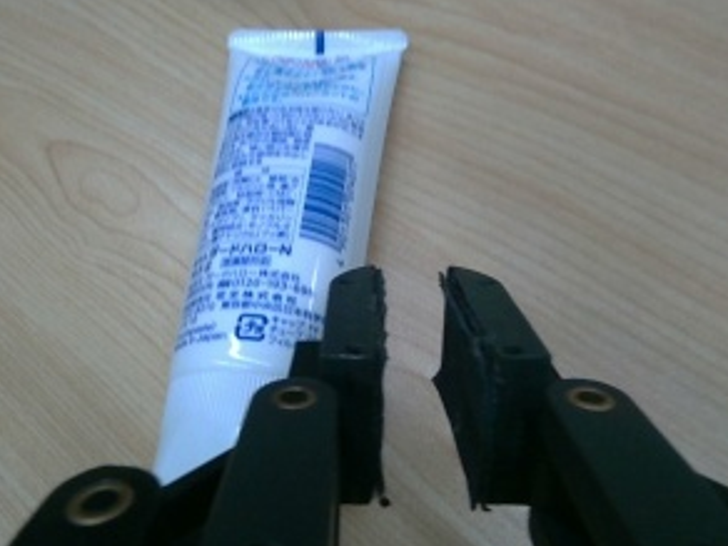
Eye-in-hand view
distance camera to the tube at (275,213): 13.4 centimetres
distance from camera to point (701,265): 15.0 centimetres
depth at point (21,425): 14.5 centimetres
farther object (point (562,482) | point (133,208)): point (133,208)
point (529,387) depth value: 7.4 centimetres
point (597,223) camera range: 15.7 centimetres
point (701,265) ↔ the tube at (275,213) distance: 11.7 centimetres
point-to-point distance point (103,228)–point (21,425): 6.1 centimetres
